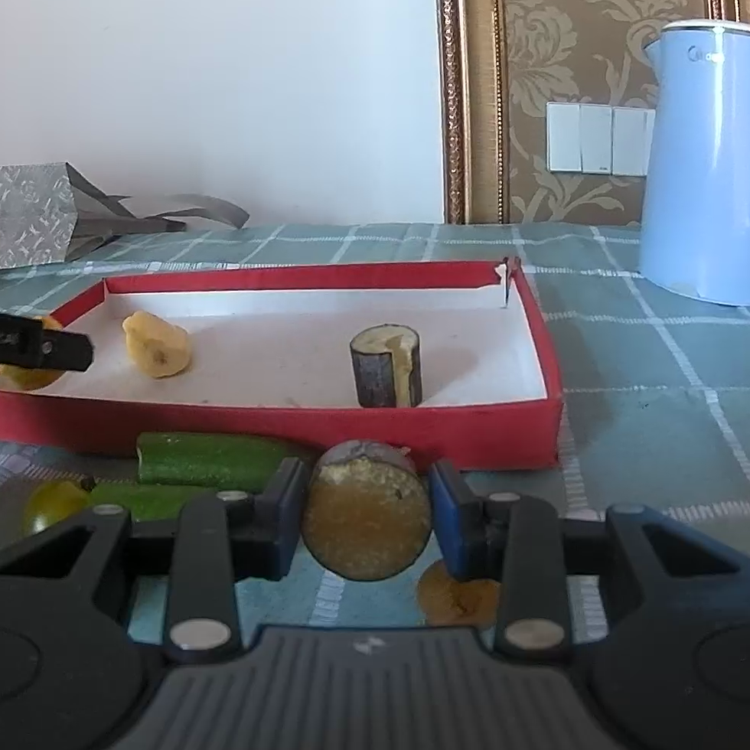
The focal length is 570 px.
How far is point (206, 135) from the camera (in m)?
0.83
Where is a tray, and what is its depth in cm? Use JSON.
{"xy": [263, 419], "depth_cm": 23.0}
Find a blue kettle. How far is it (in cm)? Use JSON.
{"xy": [738, 162], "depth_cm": 37.1}
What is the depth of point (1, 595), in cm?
5.5
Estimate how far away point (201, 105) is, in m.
0.81
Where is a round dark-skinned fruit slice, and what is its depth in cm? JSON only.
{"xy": [366, 522], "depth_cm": 11.8}
